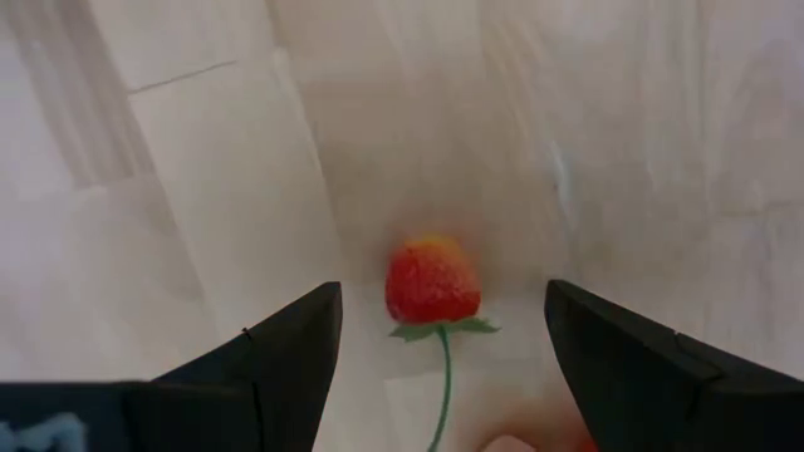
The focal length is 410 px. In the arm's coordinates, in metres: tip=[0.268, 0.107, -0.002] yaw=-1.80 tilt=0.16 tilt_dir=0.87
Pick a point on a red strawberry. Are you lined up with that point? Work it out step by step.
Red strawberry: pixel (432, 283)
Where the gripper would land: (442, 296)
Gap right in the picture ≈ -0.002 m
Gap up in the picture ≈ 0.008 m
Picture right, in the arm's axes = (cos(yaw), sin(yaw)) = (cos(-1.80), sin(-1.80)) = (-0.227, -0.974)
Picture up, in the arm's axes = (-sin(yaw), cos(yaw)) = (0.974, -0.227)
Move = gap right * picture right + gap up * picture up = -0.002 * (-0.227, -0.974) + 0.008 * (0.974, -0.227) = (0.008, 0.000) m
Target = tip + move = (0.268, 0.107) + (0.008, 0.000) = (0.276, 0.107) m
Length of the move = sqrt(0.008^2 + 0.000^2) = 0.008 m
Lined up (within 0.02 m)? 0.008 < 0.02, so yes
